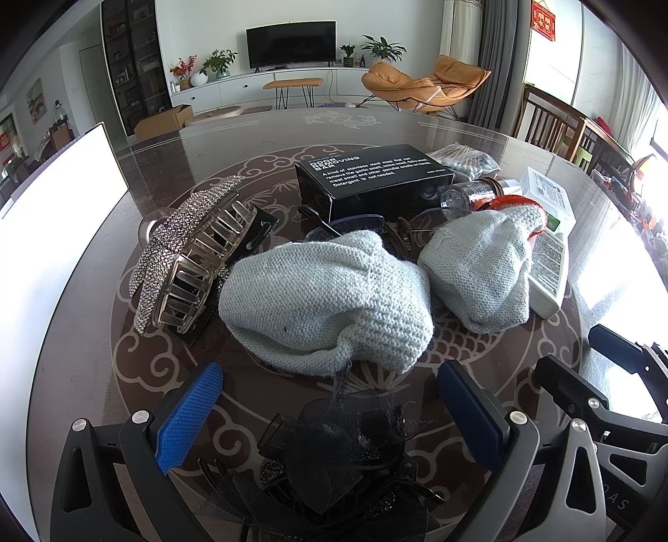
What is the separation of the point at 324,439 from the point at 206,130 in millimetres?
549

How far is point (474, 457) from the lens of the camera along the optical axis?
0.226 feet

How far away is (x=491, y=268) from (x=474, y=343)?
0.047 meters

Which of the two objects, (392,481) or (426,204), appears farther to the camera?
(426,204)

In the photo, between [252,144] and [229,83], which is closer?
[252,144]

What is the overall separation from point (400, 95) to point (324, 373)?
1.773 meters

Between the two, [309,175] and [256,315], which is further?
[309,175]

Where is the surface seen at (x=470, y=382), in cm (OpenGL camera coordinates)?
(5.8, -4.0, -9.0)

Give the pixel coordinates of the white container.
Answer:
[54, 208]

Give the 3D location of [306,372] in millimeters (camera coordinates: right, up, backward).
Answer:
(-11, -39, -113)

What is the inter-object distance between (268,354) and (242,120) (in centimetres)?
50.1

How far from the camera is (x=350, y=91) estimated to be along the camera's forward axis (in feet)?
6.297

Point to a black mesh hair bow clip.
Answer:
(329, 463)

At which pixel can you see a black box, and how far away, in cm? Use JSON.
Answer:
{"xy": [375, 179], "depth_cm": 17.1}

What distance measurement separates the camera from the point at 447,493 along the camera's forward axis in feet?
0.283

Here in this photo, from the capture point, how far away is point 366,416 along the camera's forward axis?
8.7 centimetres

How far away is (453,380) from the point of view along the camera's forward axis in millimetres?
100

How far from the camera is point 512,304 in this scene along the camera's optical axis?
117 millimetres

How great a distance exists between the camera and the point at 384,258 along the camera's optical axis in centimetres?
11.7

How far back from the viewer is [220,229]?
0.437 feet
